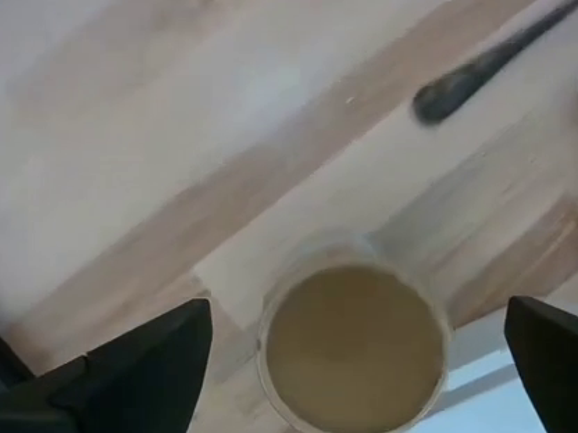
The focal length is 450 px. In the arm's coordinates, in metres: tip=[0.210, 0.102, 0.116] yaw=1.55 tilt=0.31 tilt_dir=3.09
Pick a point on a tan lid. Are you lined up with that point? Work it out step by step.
Tan lid: pixel (354, 350)
Spot straight below the gripper: (358, 300)
Error right in the image: about -0.001 m
Error up in the image: about -0.016 m
Image right, in the arm's axes = (cos(yaw), sin(yaw)) = (cos(1.55), sin(1.55)) = (0.021, 1.000)
Image up, in the arm's axes = (-sin(yaw), cos(yaw)) = (-1.000, 0.021)
Move = error right * image right + error up * image up = -0.001 * (0.021, 1.000) + (-0.016) * (-1.000, 0.021) = (0.016, -0.001) m
New position = tip + move = (0.210, 0.102) + (0.016, -0.001) = (0.226, 0.101) m
Length of the move = sqrt(0.016^2 + (-0.001)^2) = 0.016 m
Lined up (within 0.02 m)? 0.016 < 0.02, so yes
